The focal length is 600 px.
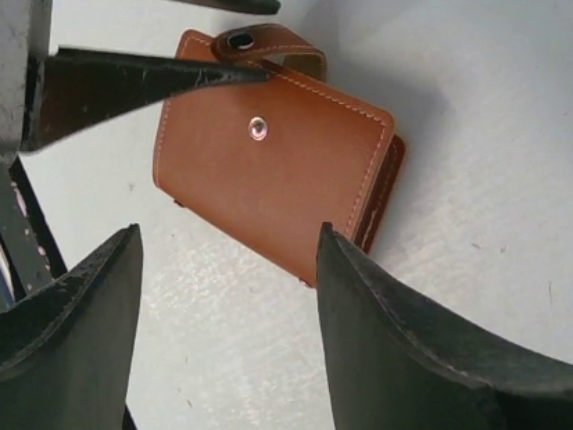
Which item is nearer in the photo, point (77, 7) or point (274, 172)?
point (274, 172)

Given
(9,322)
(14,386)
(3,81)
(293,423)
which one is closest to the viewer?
(14,386)

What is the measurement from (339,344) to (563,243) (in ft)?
0.370

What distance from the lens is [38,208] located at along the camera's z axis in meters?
0.369

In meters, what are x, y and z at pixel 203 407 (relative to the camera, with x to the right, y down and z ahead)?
(-0.044, 0.099, 0.315)

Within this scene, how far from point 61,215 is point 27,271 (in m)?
0.061

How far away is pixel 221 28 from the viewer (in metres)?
0.256

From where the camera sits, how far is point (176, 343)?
317 millimetres

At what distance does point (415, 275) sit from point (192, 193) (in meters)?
0.099

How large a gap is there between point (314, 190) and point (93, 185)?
0.530ft

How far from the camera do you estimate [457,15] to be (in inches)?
7.86

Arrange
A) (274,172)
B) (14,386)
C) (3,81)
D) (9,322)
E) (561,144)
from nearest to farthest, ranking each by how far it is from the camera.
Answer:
(14,386) → (9,322) → (3,81) → (561,144) → (274,172)

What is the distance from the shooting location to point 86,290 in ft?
0.324

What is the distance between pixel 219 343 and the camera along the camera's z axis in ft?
0.978

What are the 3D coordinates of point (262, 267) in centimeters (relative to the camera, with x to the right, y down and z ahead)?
(-1.1, 2.3, 27.1)

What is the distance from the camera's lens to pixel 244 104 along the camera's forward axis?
230 mm

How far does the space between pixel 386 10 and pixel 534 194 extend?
0.081 m

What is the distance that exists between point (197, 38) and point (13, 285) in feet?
0.854

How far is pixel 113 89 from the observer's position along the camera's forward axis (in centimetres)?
15.6

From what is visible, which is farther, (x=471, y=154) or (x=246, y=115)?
(x=246, y=115)

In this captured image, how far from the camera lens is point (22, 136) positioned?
128 mm

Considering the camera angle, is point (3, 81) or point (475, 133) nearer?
point (3, 81)

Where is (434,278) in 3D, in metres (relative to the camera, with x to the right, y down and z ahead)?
(0.053, 0.023, 0.225)
